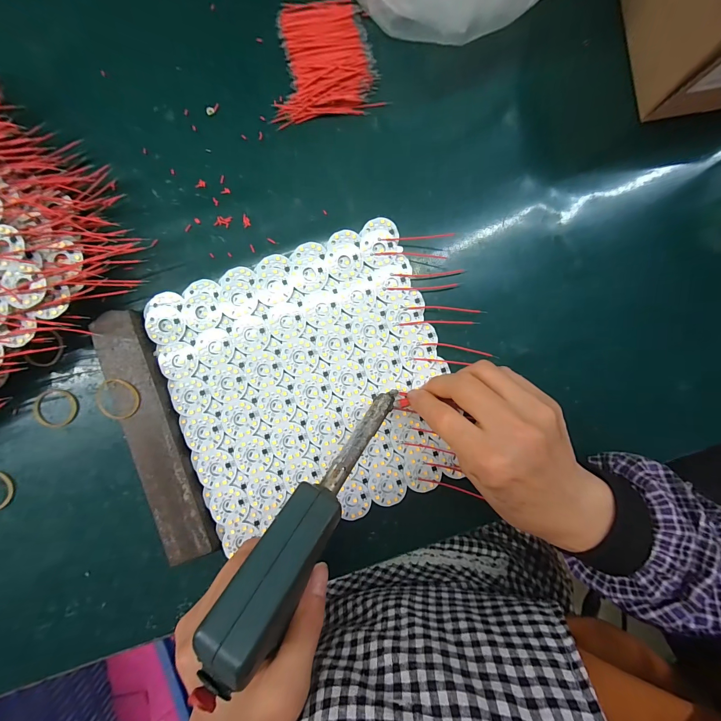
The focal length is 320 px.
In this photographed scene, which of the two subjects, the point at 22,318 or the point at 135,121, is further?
the point at 135,121

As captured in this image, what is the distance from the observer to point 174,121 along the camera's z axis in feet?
0.895

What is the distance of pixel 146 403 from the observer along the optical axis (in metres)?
0.252

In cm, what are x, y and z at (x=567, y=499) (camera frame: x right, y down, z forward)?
(12.9, 8.6, 20.1)

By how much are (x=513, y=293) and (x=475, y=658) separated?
0.831ft

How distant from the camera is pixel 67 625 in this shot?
0.846ft

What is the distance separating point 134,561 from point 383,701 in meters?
0.218

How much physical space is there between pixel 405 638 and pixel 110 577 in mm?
236

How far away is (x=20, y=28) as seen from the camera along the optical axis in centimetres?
26.5

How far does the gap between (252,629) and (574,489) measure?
0.641ft

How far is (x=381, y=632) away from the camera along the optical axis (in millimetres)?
213

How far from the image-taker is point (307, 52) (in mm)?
268

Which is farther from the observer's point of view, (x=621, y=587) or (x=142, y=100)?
(x=142, y=100)

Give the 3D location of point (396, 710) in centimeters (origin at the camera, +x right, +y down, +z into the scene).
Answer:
(1.8, 17.9, 16.6)

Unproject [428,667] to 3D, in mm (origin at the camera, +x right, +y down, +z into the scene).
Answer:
(38, 171, 181)

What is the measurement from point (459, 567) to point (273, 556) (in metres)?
0.244

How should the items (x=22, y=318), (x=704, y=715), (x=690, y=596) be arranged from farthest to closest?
(x=22, y=318) → (x=690, y=596) → (x=704, y=715)

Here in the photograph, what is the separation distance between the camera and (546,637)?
0.196m

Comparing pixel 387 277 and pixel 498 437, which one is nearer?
pixel 498 437

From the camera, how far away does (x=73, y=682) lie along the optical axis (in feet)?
2.548

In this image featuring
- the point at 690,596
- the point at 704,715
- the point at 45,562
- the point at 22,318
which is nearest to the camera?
the point at 704,715

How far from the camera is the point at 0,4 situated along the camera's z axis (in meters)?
0.268

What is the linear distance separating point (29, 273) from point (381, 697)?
345 mm
